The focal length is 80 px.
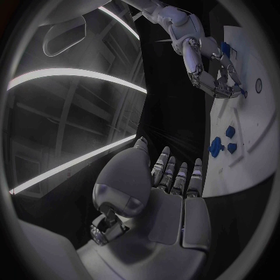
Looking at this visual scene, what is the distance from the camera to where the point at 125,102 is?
240.9cm

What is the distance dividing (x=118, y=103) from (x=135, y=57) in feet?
5.28

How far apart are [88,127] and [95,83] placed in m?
1.01

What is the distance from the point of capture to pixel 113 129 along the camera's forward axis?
246.7 cm

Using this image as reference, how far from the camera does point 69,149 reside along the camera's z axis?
1.65 metres

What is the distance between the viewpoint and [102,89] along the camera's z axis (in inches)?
75.25

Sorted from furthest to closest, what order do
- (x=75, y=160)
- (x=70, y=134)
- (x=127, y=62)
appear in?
(x=127, y=62), (x=70, y=134), (x=75, y=160)

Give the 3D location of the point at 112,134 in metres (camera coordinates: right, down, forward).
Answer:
(-0.938, -0.163, 2.481)

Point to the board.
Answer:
[257,134]

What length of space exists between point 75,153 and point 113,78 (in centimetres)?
191.5

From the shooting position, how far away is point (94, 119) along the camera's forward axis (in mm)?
2006

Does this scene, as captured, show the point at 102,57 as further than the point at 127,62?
No

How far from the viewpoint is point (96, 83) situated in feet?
5.65

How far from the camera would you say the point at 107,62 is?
1.75 metres

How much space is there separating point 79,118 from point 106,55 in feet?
5.16

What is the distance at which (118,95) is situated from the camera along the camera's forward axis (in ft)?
7.58

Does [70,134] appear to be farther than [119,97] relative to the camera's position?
No

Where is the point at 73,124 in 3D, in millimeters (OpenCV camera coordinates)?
(-1737, -331, 1574)
